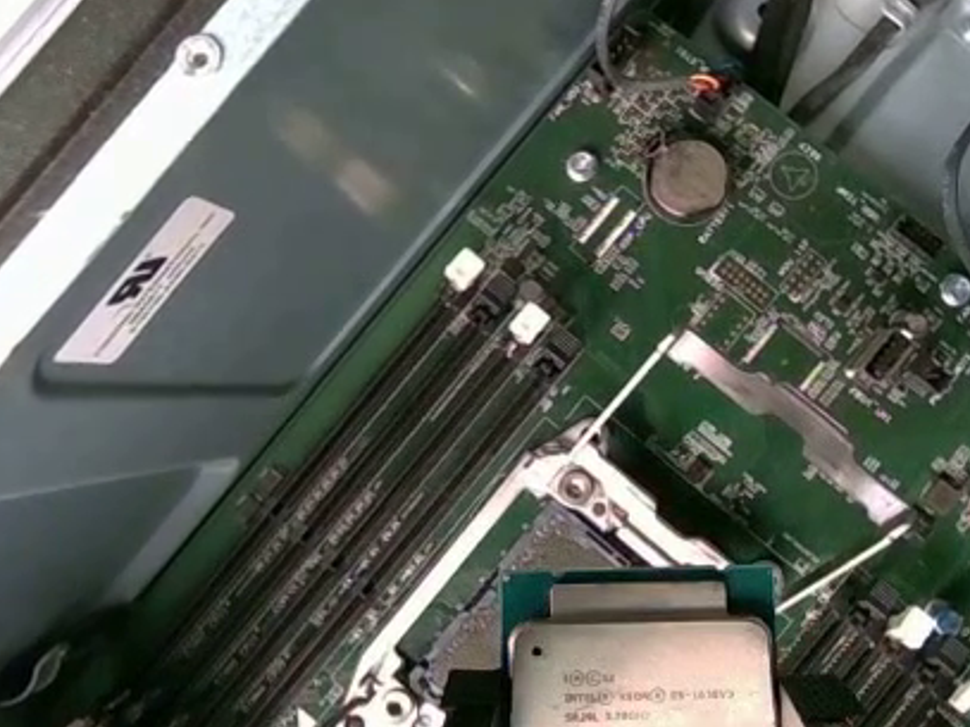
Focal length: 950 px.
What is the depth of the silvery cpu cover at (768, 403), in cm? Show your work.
Real span ≈ 6.9 cm
Edges: (684, 335), (901, 511)
Apparent span = √((901 - 684)² + (511 - 335)²) = 279 px
Distance from the camera = focal length × real span / apparent span = 950 × 6.9 / 279 = 23.5 cm
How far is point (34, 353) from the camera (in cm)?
12.4
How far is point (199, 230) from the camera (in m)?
0.139
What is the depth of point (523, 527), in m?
0.237
